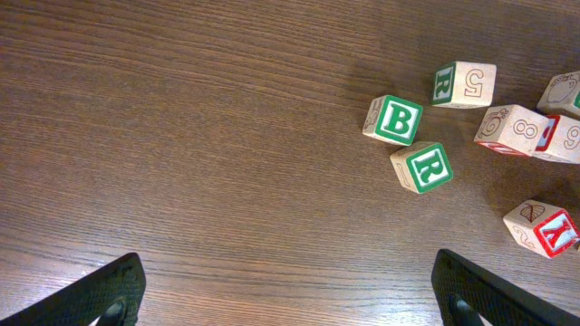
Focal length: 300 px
How far does the point at [564, 273] lie from the point of view of this shot?
A) 5.7 centimetres
B) 26.3 centimetres
C) 12.3 centimetres
B) 26.3 centimetres
Taking depth into account, what's the distance between the point at [233, 63] and the point at [564, 273]?
A) 8.6 centimetres
B) 34.5 centimetres
C) 21.7 centimetres
D) 13.7 centimetres
B) 34.5 centimetres
please estimate depth for the point at [431, 48]
A) 49.5 centimetres
B) 23.9 centimetres
B) 23.9 centimetres
What's the length of the vector from the point at [431, 48] to the point at [455, 305]?
A) 33.9 centimetres
B) 52.8 centimetres
C) 21.8 centimetres
C) 21.8 centimetres
Compare the point at [455, 305] with the point at [192, 287]: which one is closer to the camera?
A) the point at [455, 305]
B) the point at [192, 287]
A) the point at [455, 305]
